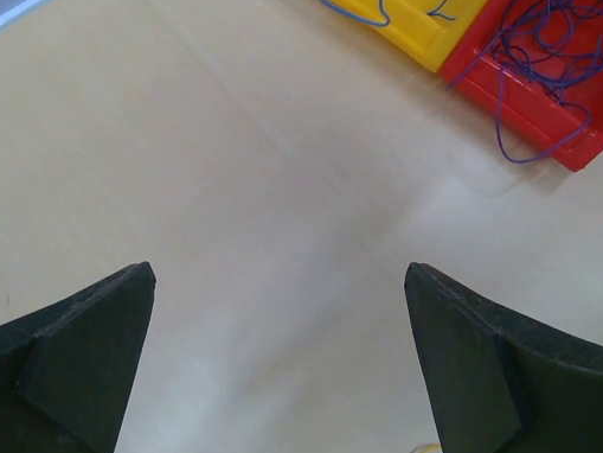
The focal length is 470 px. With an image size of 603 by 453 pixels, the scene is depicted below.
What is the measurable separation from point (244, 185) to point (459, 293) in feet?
0.788

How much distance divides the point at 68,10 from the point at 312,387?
0.351m

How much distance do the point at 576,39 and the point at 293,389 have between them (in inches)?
13.53

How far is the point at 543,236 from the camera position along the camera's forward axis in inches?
12.91

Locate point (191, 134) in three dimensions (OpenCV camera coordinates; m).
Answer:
(-0.082, -0.069, 0.344)

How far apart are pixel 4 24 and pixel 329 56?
0.266 meters

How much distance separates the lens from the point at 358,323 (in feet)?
1.021

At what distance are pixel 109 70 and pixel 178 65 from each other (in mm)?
54

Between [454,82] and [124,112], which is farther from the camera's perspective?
[124,112]

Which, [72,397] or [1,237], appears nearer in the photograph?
[72,397]

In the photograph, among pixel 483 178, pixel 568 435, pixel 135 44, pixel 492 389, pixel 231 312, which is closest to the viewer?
pixel 568 435

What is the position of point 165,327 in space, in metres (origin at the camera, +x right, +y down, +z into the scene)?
(-0.091, 0.067, 0.308)

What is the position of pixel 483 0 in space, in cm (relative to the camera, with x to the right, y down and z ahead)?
(11.7, -14.4, 29.4)

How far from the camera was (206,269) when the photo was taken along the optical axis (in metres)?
0.319

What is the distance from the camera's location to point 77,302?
107mm

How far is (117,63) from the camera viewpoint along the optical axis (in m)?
0.359

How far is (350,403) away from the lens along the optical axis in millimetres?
298

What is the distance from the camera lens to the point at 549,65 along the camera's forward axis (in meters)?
0.358

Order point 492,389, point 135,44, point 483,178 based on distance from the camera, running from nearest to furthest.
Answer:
point 492,389 < point 483,178 < point 135,44

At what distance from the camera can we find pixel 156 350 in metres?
0.305

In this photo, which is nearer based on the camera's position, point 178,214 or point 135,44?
point 178,214

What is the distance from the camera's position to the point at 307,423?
294mm

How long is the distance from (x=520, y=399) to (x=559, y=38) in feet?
1.238
